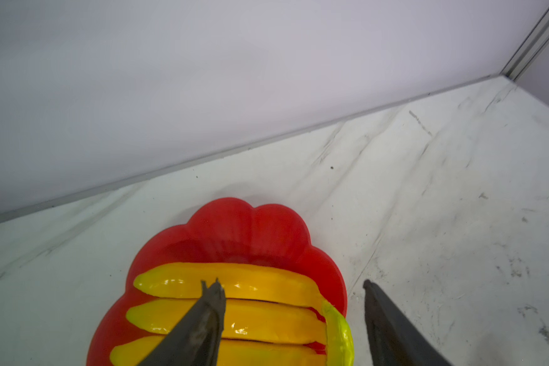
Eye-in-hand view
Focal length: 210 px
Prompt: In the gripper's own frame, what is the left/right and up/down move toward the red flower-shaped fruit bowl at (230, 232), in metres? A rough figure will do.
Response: Aligning the claw with the red flower-shaped fruit bowl at (230, 232) in the end effector's frame takes 0.08 m left and 0.10 m down.

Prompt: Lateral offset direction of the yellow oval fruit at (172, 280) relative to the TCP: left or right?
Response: Horizontally, the yellow oval fruit at (172, 280) is offset from the gripper to the left.

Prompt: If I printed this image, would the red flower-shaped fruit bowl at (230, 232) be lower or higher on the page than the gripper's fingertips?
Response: The red flower-shaped fruit bowl at (230, 232) is higher in the image.

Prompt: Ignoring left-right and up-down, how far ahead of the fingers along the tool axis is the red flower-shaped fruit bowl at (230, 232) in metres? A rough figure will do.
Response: Projected onto the approach axis, the distance from the fingertips to the red flower-shaped fruit bowl at (230, 232) comes to 0.16 m.

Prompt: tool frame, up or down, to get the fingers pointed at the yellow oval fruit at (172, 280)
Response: In the gripper's own frame, the vertical direction toward the yellow oval fruit at (172, 280) is down.

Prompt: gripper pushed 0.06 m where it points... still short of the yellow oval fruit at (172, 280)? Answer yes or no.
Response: Yes.

